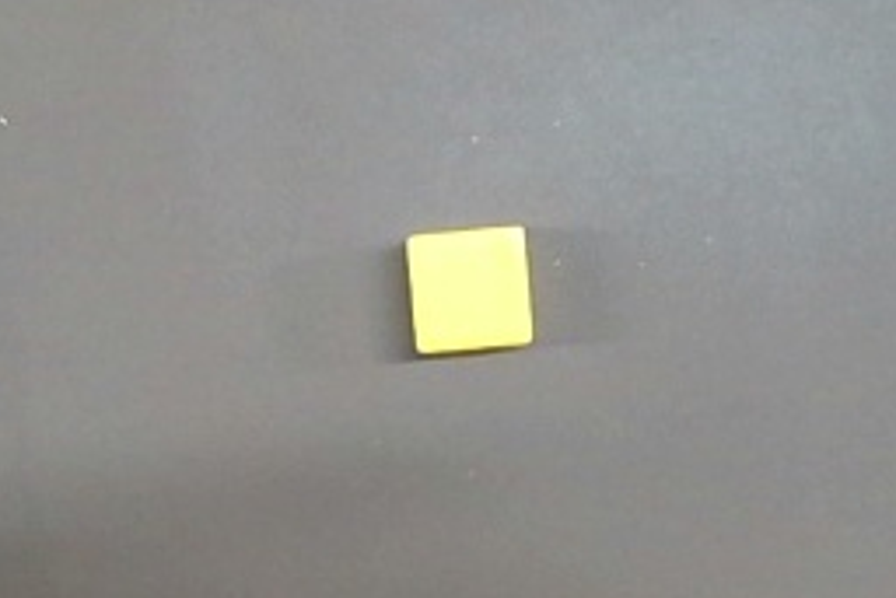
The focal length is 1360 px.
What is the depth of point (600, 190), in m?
0.609
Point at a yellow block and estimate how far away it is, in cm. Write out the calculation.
Pixel: (470, 274)
Edges: (465, 233), (475, 351)
Size in pixels = sqrt((475 - 465)**2 + (351 - 233)**2) = 118 px
True size ~ 5.1 cm
Distance from the camera = focal length * true size / size in pixels = 1360 * 5.1 / 118 = 58.8 cm
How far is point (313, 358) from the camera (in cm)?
62.9
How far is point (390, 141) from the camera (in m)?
0.609
